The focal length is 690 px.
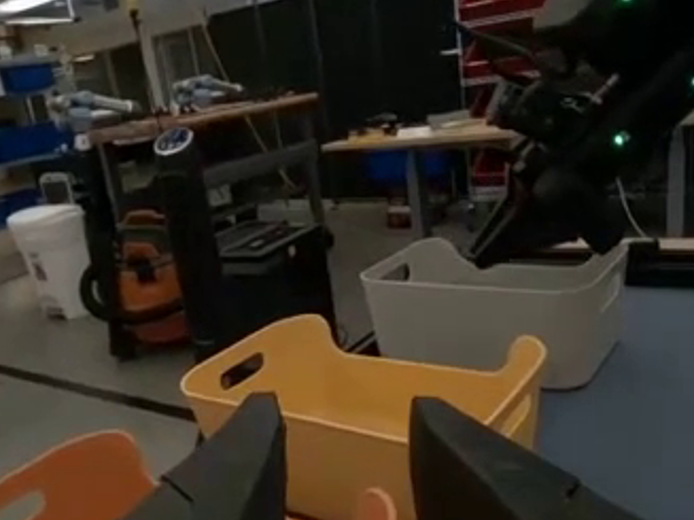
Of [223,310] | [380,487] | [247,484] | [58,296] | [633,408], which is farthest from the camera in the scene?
[58,296]

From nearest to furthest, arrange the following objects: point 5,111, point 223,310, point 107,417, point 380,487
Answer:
point 380,487 < point 223,310 < point 107,417 < point 5,111

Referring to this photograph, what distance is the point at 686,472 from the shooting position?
1.323 ft

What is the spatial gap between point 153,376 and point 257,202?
2183mm

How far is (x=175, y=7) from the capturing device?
5.24 meters

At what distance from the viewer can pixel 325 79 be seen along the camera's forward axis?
14.829 ft

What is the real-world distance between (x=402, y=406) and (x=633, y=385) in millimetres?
175

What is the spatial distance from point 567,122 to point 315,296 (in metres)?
2.14

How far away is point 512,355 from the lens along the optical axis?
0.43 metres

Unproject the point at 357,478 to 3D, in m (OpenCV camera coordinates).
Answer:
(0.005, 0.114, 0.353)

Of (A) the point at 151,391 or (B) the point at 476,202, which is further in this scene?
(B) the point at 476,202

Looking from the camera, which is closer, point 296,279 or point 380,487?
point 380,487

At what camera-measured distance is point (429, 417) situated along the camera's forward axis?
0.319 feet

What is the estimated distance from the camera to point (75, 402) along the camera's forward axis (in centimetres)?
260.6

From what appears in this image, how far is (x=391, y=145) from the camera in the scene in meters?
3.12

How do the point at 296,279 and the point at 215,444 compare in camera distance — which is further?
the point at 296,279

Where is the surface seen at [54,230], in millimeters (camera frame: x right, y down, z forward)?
(-1506, -153, 3436)

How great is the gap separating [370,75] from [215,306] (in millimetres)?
2566

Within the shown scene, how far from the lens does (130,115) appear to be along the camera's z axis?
3.59m

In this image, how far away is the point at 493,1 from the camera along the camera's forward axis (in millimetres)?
3513

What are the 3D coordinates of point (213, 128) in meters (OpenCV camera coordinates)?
(-0.730, -0.707, 3.733)

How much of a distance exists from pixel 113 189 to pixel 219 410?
129.07 inches

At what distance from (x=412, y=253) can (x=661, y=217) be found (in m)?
2.65
